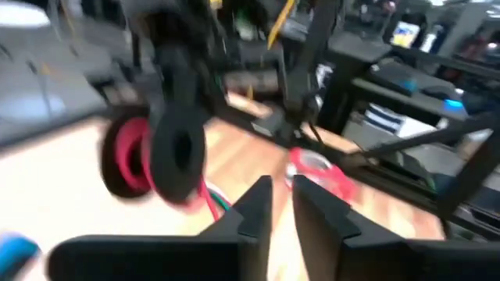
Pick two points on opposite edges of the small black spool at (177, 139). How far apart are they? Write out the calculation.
Real size: about 6.2 cm
Opposite edges: (174, 203), (180, 103)
Size in pixels = sqrt((180 - 174)^2 + (203 - 103)^2) = 100 px
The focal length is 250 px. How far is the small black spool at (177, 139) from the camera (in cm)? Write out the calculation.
Depth = focal length * real size / size in pixels = 250 * 6.2 / 100 = 15.5 cm
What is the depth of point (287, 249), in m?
0.378
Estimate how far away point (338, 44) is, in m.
0.921
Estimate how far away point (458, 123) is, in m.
0.452
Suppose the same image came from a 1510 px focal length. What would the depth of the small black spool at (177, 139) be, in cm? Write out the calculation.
Depth = focal length * real size / size in pixels = 1510 * 6.2 / 100 = 93.6 cm
